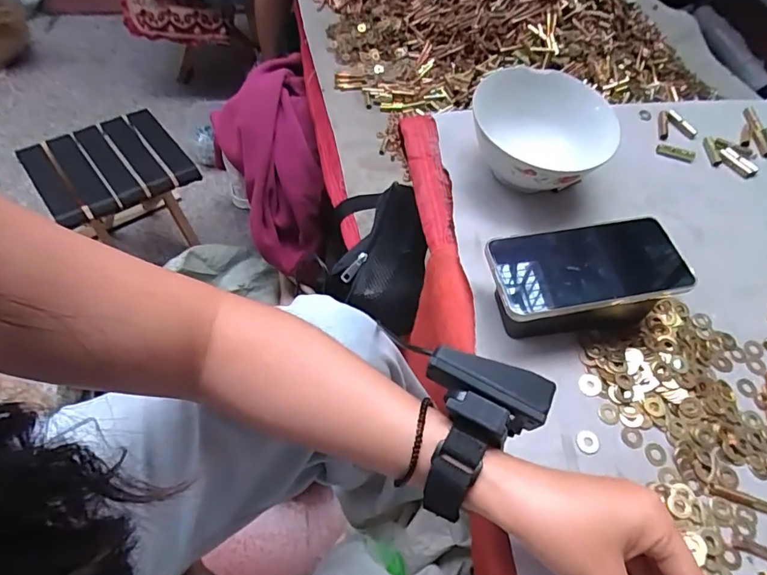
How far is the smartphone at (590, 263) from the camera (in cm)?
39.9
